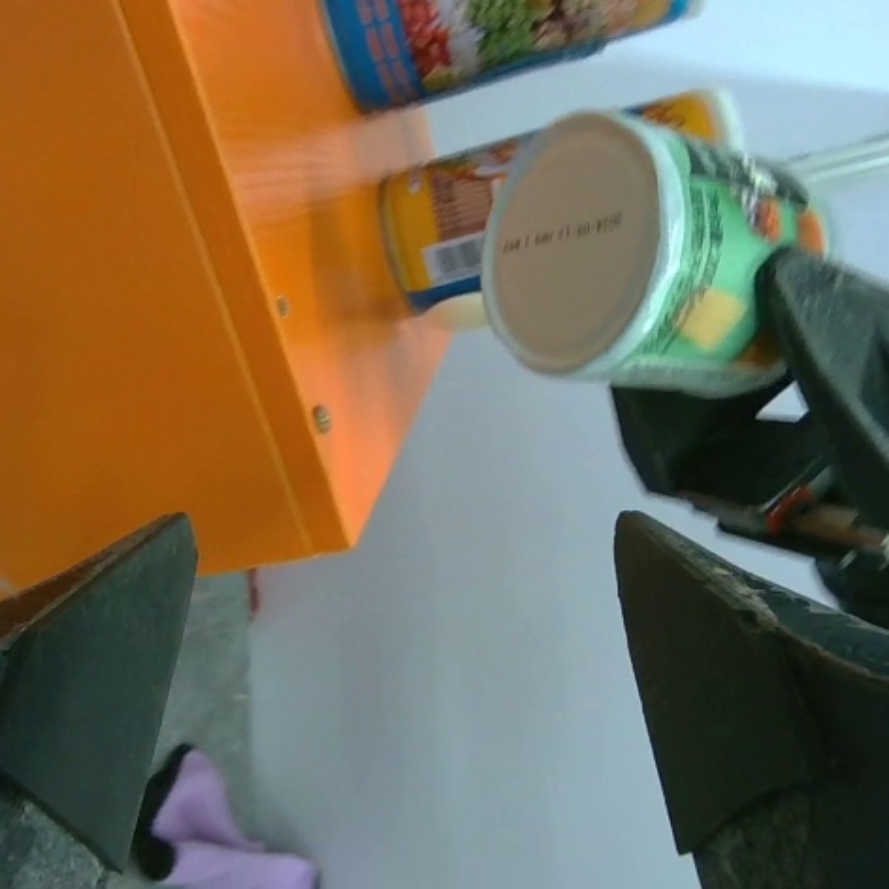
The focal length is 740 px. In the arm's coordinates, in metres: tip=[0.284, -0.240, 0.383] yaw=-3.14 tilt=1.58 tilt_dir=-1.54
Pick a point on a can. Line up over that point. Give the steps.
Can: pixel (633, 230)
Spot straight below the gripper: (269, 556)
Gap right in the picture ≈ -0.013 m (measured in the arm's xy plane; from this camera angle, the point appears right of the landing spot)
Gap up in the picture ≈ 0.061 m
Picture right, in the arm's axes = (cos(yaw), sin(yaw)) = (cos(-3.14), sin(-3.14)) = (-1.000, -0.002)
Picture up, in the arm's axes = (-sin(yaw), cos(yaw)) = (0.002, -1.000)
Move = gap right * picture right + gap up * picture up = -0.013 * (-1.000, -0.002) + 0.061 * (0.002, -1.000) = (0.013, -0.061) m
Goal = tip + move = (0.284, -0.240) + (0.013, -0.061) = (0.297, -0.301) m
Length of the move = sqrt(0.013^2 + (-0.061)^2) = 0.062 m
Lined up to begin with (within 0.02 m)? 0.062 >= 0.02, so no
